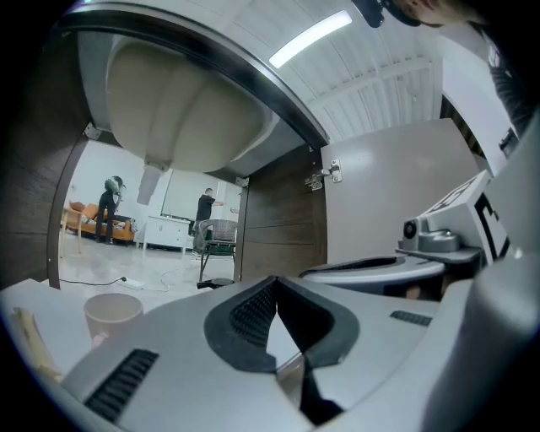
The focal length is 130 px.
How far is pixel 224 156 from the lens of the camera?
0.33 meters

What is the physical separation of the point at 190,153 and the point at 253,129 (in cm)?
17.5

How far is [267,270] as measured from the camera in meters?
0.41

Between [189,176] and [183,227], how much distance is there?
1721 mm

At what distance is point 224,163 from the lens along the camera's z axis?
14.96 inches

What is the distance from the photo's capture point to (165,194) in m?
2.94

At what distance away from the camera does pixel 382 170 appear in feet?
0.69

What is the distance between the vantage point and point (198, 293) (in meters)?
0.78

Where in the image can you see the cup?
(111, 310)

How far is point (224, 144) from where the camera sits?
11.36 inches

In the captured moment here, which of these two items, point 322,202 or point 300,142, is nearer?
point 322,202

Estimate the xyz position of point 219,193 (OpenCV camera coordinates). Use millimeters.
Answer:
(-1786, -791, 4134)

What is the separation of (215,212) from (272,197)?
12.784 ft

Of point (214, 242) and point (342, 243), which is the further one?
point (214, 242)

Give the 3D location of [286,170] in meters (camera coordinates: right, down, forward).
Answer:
(0.051, -0.166, 0.436)

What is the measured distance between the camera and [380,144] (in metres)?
0.21

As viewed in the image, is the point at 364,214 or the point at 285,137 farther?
the point at 285,137

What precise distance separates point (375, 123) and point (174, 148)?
357.5 centimetres
